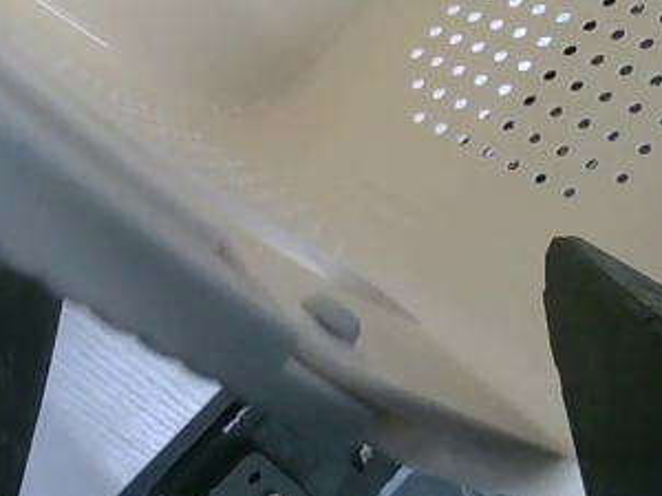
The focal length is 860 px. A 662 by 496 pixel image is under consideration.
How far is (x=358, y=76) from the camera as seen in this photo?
0.983ft

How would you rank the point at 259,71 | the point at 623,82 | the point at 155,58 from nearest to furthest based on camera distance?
the point at 623,82
the point at 155,58
the point at 259,71

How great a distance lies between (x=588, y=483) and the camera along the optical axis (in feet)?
0.43

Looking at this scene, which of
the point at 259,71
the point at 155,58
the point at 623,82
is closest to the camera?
the point at 623,82

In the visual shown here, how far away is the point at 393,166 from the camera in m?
0.27

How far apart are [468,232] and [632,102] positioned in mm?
58

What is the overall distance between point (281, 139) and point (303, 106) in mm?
16

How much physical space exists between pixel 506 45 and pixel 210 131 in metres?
0.10

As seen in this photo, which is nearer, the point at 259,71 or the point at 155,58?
the point at 155,58

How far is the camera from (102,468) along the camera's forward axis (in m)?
0.34

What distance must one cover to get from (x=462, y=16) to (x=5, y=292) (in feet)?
0.68

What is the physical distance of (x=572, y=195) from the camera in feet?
0.78

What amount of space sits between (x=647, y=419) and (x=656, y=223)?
0.12m

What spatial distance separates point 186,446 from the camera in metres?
0.36

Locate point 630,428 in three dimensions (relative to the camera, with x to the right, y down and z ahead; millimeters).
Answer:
(38, 23, 113)

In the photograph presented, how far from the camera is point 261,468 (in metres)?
0.39

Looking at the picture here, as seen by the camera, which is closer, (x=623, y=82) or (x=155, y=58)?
(x=623, y=82)

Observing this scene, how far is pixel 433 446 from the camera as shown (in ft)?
0.43

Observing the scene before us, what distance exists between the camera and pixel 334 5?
306 millimetres

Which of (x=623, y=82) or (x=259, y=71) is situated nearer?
(x=623, y=82)

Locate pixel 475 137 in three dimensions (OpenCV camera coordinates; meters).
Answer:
(0.044, -0.034, 0.260)

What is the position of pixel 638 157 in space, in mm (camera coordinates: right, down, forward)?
(81, -24, 227)

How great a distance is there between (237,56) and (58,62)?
0.07 meters
